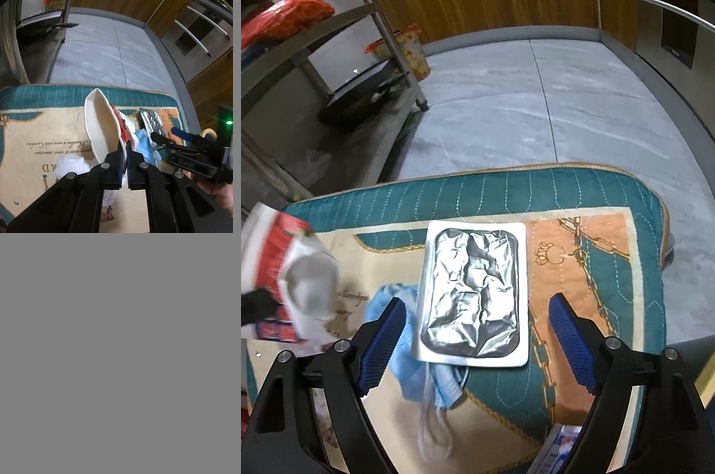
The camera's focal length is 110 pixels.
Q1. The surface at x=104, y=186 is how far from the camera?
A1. 6.4 centimetres

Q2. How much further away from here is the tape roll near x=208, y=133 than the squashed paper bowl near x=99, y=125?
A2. 16.6 centimetres

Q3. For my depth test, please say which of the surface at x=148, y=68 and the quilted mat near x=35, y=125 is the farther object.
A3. the surface at x=148, y=68

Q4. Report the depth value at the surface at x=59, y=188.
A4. 5.2 centimetres

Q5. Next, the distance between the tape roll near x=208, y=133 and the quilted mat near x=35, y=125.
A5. 50.3 centimetres

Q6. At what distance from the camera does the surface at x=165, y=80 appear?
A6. 75.1 centimetres

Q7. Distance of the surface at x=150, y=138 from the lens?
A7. 20.5 centimetres

